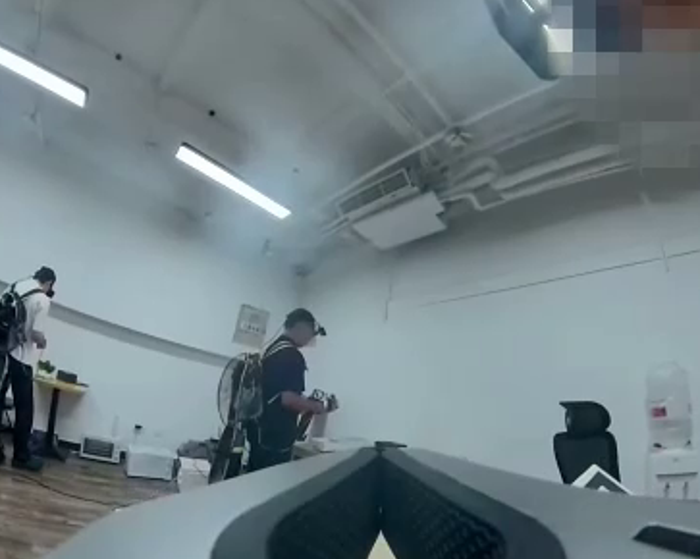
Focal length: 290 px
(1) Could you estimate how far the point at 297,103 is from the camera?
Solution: It's about 2.51 m away.
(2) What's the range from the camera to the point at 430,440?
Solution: Around 2.31 m.
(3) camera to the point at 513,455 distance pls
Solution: Depth: 1.77 m.
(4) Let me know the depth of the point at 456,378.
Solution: I'd say 2.38 m.
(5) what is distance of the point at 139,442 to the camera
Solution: I'd estimate 2.83 m.
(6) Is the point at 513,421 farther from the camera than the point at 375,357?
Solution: no
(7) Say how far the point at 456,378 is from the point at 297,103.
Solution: Looks like 2.91 m.
